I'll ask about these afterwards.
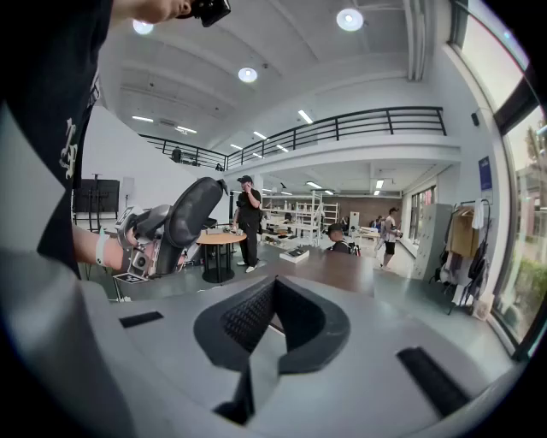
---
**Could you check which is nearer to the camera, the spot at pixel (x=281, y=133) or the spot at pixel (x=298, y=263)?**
spot at pixel (x=298, y=263)

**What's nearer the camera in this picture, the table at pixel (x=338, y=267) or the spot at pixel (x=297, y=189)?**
table at pixel (x=338, y=267)

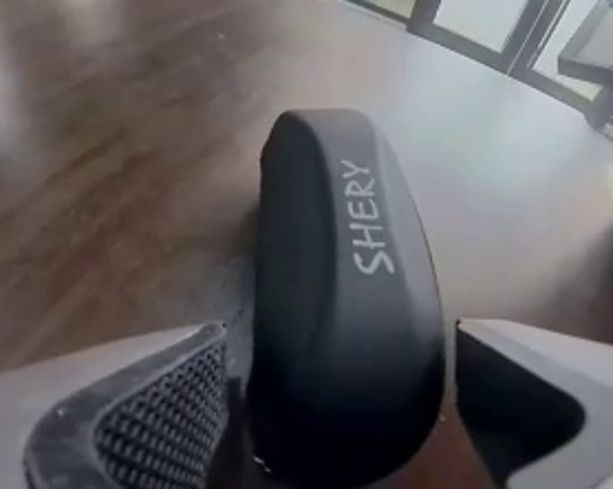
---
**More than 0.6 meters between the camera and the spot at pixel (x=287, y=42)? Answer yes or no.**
no

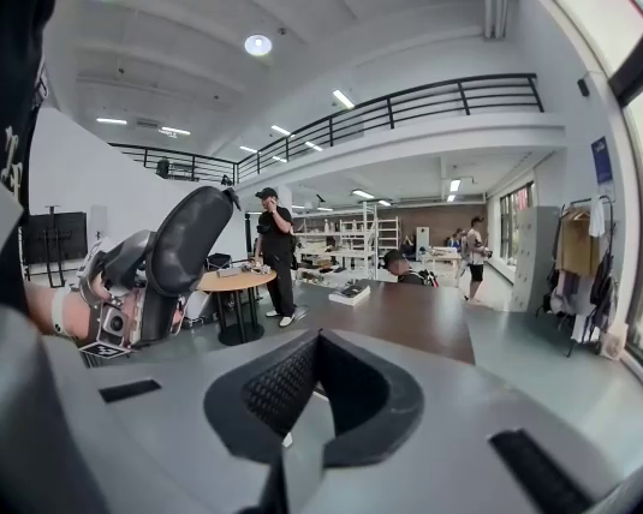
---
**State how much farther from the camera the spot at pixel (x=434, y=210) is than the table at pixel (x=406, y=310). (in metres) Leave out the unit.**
5.16

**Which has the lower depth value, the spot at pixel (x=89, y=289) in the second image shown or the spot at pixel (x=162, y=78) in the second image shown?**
spot at pixel (x=89, y=289) in the second image shown

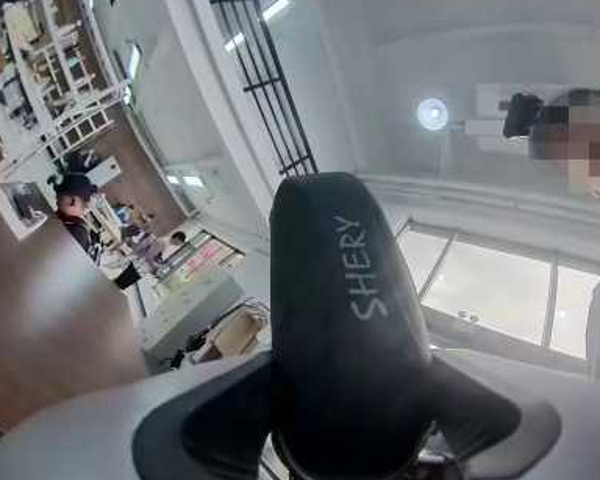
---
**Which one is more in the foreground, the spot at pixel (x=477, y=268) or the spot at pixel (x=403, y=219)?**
spot at pixel (x=477, y=268)

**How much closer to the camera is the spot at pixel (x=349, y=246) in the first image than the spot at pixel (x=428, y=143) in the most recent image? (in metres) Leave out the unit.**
2.32

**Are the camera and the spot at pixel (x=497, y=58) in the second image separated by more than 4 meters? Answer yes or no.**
no

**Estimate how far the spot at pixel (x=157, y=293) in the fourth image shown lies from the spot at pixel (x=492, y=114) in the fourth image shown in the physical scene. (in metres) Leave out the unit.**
7.87

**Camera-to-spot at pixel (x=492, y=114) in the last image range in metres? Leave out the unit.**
2.51

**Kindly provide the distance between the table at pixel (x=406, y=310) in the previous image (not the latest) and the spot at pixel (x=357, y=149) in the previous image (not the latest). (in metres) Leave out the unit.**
2.88

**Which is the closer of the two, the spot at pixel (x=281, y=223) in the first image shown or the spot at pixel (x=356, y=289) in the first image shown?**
spot at pixel (x=356, y=289) in the first image shown

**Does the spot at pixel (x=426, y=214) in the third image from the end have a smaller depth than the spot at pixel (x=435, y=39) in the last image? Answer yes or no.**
yes

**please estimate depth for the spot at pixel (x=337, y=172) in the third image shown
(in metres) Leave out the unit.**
3.33

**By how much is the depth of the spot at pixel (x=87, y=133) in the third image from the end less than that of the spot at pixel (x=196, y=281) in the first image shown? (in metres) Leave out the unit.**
1.63

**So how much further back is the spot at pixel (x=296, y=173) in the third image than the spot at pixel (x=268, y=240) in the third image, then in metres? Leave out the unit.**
1.60

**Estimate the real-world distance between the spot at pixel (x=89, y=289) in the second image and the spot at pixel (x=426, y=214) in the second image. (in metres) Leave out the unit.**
0.19

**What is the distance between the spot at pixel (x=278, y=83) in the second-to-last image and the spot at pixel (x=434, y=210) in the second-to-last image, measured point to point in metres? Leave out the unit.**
6.67

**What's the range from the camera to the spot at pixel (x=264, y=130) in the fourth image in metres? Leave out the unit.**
3.32

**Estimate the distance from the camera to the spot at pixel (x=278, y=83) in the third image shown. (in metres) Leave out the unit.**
3.38

